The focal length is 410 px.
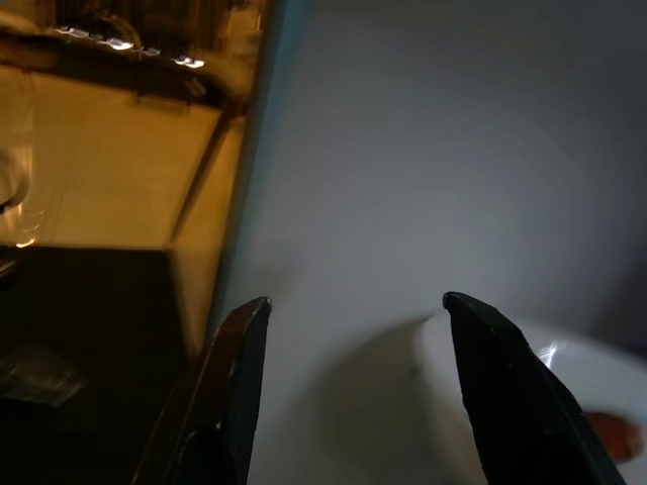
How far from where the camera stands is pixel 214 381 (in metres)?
0.073

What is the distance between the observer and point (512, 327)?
9.0 centimetres

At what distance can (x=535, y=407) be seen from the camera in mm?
71

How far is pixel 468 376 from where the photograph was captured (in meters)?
0.094

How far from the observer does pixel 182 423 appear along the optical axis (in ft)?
0.214

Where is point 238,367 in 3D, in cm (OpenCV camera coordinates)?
(-1.6, 2.4, 7.6)

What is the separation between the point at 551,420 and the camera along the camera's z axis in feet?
0.226

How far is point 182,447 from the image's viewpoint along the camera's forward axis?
0.203 ft

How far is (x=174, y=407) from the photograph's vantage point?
0.069 metres

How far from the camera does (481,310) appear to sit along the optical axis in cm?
9.6
